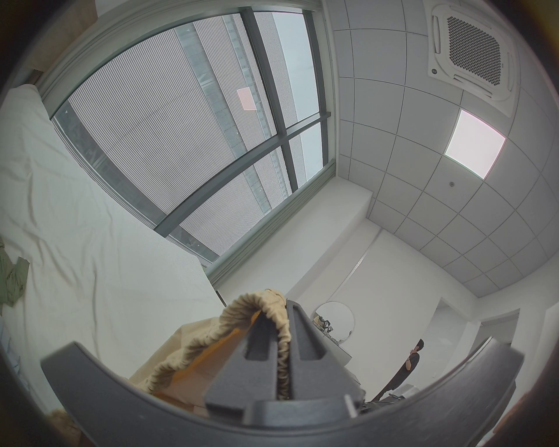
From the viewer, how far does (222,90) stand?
39.51 inches

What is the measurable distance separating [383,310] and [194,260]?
2.800 meters

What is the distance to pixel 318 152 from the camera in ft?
7.726

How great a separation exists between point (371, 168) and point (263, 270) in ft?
7.307

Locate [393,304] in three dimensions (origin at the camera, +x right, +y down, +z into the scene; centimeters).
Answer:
(188.7, 133.5, 193.7)

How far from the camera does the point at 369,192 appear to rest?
7.770 feet

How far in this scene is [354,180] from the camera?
8.136 feet

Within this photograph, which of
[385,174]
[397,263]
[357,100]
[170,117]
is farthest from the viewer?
[397,263]

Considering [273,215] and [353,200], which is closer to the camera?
[273,215]

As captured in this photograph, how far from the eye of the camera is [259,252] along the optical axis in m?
2.187

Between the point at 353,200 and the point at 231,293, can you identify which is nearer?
the point at 231,293

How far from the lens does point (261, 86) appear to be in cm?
119.7

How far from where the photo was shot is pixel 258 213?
2.069 metres

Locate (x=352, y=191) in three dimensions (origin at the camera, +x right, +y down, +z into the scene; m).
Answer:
(1.270, -0.571, 2.455)

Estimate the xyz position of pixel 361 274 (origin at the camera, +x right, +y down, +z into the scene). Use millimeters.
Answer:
(1430, 875, 2351)

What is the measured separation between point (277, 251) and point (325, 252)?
0.677 m

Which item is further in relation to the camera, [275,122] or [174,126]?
[275,122]

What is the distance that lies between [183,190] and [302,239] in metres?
1.636

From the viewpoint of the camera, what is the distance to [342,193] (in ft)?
8.120

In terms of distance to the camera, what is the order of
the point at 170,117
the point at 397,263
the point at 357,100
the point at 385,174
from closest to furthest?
1. the point at 170,117
2. the point at 357,100
3. the point at 385,174
4. the point at 397,263

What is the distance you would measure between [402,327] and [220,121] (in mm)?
3664

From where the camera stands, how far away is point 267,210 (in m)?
2.157

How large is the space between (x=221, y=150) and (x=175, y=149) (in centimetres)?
44.8
